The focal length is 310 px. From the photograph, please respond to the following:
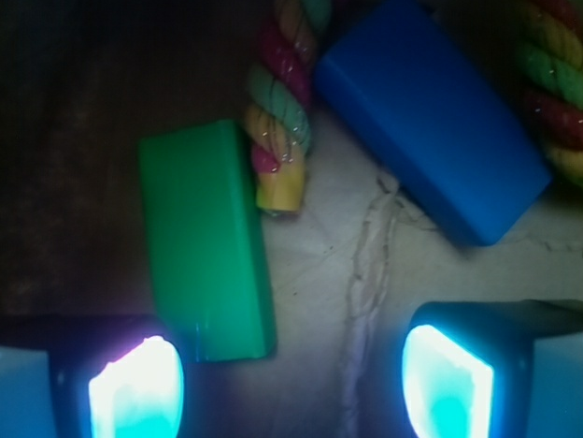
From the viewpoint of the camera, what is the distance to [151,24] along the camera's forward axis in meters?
0.10

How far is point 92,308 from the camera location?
96 millimetres

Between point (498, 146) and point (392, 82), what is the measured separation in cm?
3.0

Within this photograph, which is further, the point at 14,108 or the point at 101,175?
the point at 101,175

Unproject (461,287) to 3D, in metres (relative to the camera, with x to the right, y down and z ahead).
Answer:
(0.050, 0.020, 0.090)

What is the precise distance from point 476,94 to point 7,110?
0.12 m

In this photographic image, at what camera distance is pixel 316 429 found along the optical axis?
0.290 feet

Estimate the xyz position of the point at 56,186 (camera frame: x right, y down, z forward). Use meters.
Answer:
(-0.073, -0.010, 0.090)

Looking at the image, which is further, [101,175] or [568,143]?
[101,175]

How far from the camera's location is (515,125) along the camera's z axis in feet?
0.25

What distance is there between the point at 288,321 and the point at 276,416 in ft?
0.10

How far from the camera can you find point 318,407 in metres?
0.09

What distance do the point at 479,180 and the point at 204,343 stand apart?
0.08 meters

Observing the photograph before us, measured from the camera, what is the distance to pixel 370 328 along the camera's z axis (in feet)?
0.29

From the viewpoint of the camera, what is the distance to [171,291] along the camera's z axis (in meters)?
0.08

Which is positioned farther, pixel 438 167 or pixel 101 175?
pixel 101 175

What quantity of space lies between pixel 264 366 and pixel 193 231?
4.6 cm

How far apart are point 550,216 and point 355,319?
65mm

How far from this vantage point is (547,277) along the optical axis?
8.7 cm

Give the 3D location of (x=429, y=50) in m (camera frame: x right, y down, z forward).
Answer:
(0.035, -0.043, 0.077)

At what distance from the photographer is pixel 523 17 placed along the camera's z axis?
2.66 inches
